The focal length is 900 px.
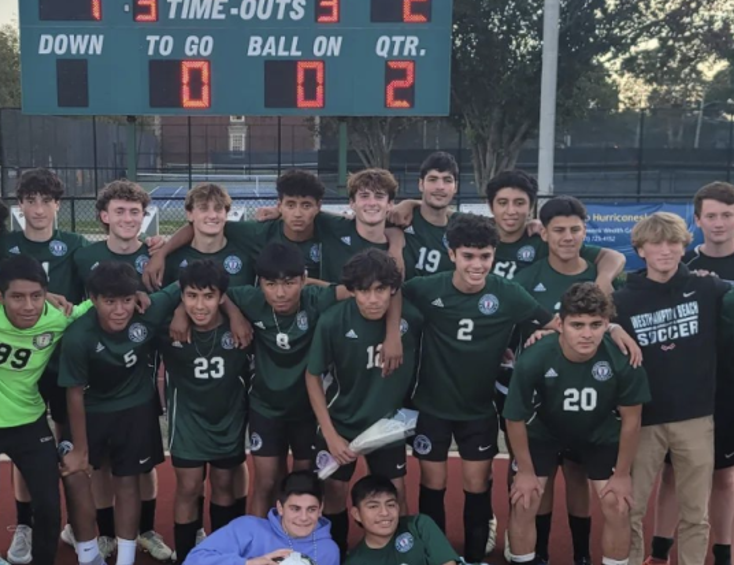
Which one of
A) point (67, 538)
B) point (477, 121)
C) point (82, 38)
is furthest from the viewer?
point (477, 121)

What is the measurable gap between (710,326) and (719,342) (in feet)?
0.57

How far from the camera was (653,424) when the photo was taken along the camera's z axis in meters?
4.81

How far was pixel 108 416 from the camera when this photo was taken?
15.7 ft

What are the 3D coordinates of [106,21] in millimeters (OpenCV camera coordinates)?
(-3685, -3695, 12594)

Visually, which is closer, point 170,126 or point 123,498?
point 123,498

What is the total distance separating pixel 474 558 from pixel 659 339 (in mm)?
1579

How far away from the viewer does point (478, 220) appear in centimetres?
486

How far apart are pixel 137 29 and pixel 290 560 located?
10227mm

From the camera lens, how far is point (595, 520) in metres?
6.06

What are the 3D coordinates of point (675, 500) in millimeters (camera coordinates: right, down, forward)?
(1748, 1243, 5304)

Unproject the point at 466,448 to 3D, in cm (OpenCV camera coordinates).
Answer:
(53, 90, 497)

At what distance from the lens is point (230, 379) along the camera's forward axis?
487 centimetres

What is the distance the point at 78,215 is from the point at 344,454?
17548mm

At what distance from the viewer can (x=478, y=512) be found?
5.08 m

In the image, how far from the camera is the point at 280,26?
1288cm

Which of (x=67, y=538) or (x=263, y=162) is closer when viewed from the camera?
(x=67, y=538)

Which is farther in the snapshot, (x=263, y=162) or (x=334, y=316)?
(x=263, y=162)

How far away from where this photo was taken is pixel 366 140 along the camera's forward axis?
94.7 feet

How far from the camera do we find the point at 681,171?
2751 centimetres

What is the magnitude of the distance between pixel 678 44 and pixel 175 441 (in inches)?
1027

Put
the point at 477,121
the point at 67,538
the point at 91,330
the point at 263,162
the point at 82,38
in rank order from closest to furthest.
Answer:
1. the point at 91,330
2. the point at 67,538
3. the point at 82,38
4. the point at 477,121
5. the point at 263,162

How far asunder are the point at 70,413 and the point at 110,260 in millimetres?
1079
